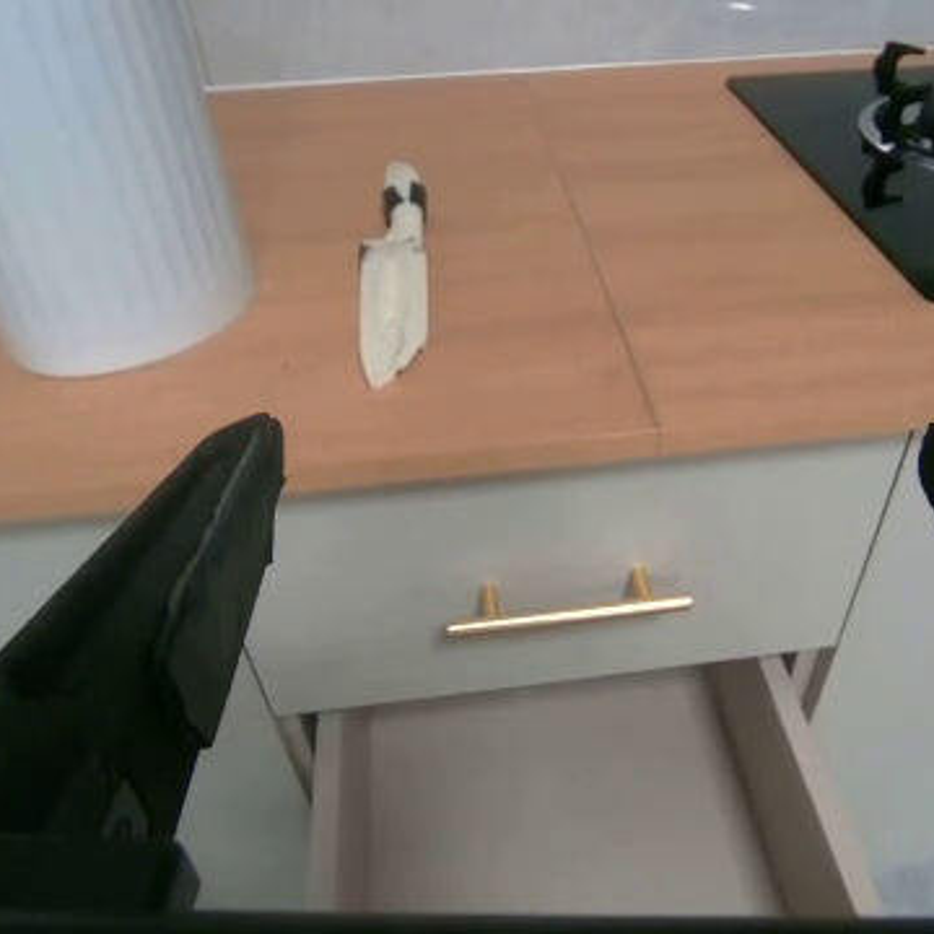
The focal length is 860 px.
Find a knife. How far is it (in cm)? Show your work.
Position in the image: (390, 255)
Opposite edges: (361, 275), (426, 275)
Size in pixels = 426 − 361 = 65 px
Actual size ≈ 3.4 cm
Distance = focal length × actual size / size in pixels = 860 × 3.4 / 65 = 45.0 cm
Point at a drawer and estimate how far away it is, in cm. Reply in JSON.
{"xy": [610, 795], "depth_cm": 58.9}
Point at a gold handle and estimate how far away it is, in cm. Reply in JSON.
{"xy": [639, 605], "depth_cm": 43.2}
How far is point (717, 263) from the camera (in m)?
0.471
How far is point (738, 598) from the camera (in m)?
0.465
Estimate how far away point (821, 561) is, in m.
0.453
